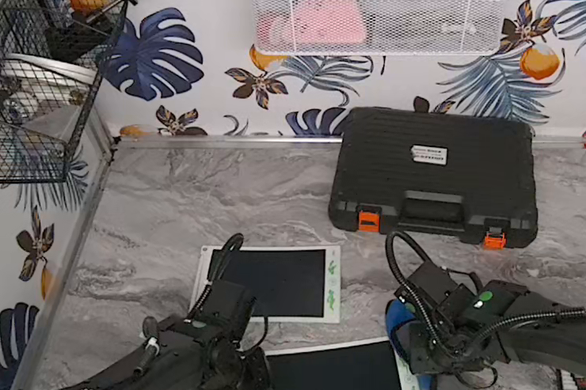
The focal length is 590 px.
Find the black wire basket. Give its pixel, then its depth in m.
(13, 98), 0.848 m
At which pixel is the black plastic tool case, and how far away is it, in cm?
(416, 172), 110.9 cm
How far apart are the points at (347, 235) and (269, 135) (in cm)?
33.3
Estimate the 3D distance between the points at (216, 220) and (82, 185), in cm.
31.2
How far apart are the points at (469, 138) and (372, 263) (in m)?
0.351
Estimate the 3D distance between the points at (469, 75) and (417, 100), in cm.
11.8
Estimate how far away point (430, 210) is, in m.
1.067
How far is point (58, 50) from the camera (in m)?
0.940
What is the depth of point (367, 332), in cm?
97.2
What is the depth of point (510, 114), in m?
1.241
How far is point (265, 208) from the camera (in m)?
1.134
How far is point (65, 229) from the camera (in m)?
1.132
